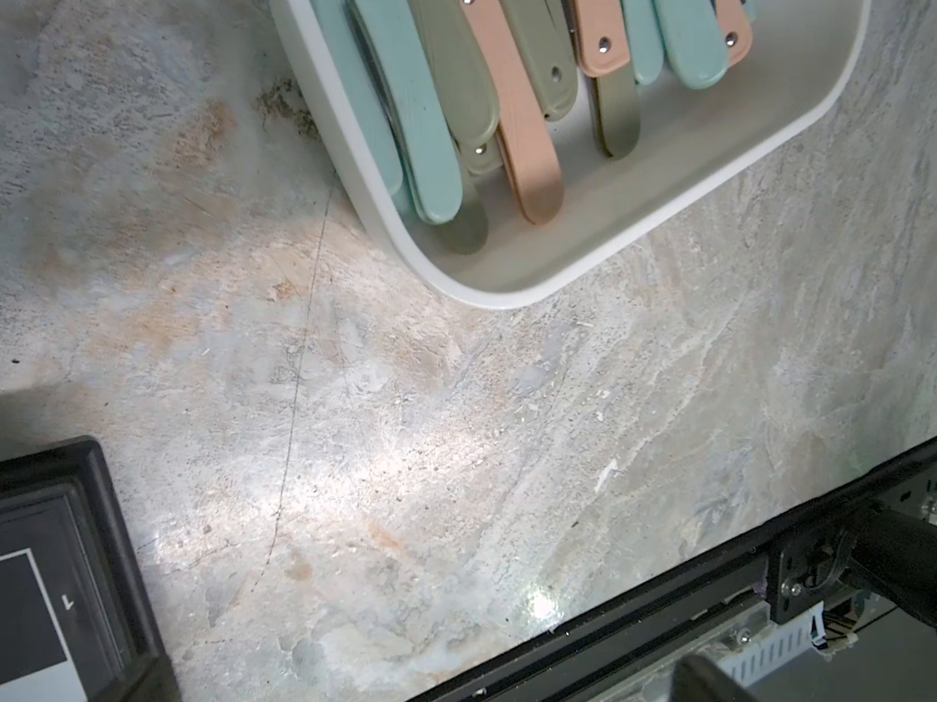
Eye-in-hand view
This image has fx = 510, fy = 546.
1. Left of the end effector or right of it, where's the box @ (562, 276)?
Right.
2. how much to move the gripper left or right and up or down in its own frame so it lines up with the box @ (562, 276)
2.1 inches right, 1.6 inches up.
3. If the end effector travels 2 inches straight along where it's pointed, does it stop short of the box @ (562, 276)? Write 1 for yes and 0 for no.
1
